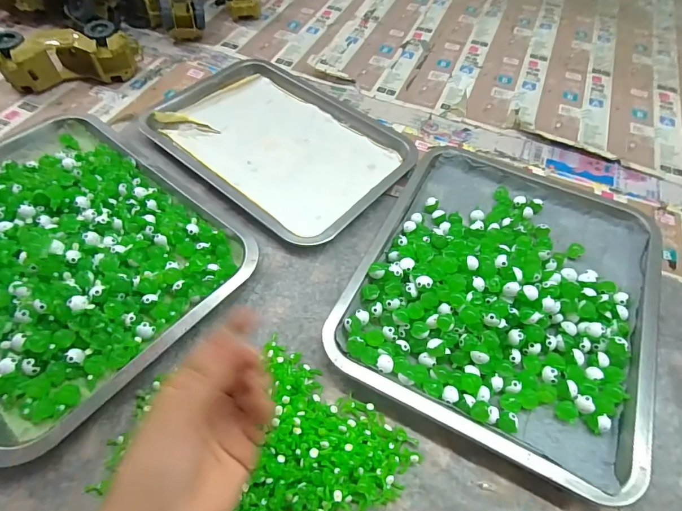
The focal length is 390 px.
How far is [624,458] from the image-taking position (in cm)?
29.4

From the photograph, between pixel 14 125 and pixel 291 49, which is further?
pixel 291 49

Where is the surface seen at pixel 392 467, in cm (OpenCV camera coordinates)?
(3.9, 15.9, 29.5)

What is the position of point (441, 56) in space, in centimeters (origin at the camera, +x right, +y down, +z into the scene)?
(16.0, -31.5, 62.4)

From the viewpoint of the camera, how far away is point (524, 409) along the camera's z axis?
32.3 cm

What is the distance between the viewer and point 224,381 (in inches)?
8.47

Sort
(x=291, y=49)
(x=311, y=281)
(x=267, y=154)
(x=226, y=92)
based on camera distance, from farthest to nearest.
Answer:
(x=291, y=49) > (x=226, y=92) > (x=267, y=154) > (x=311, y=281)

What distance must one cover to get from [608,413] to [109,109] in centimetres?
65.2

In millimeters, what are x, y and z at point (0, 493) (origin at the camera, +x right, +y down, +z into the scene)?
(-241, 169, 279)

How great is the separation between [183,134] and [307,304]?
28.8 centimetres

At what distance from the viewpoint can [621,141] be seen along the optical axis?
529 mm

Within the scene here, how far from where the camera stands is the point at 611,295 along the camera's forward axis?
37.8cm

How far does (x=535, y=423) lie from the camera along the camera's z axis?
1.043 ft

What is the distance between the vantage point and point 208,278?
0.37m

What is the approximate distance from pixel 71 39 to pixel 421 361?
0.59 m

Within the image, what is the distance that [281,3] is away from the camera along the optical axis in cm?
69.9

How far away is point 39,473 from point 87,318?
0.11 m

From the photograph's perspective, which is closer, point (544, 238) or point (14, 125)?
point (544, 238)

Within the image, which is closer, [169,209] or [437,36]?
[169,209]

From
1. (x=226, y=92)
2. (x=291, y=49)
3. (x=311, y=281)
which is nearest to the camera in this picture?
(x=311, y=281)

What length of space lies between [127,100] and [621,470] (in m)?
0.67

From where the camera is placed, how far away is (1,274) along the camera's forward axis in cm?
35.5

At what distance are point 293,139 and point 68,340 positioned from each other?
0.33 metres
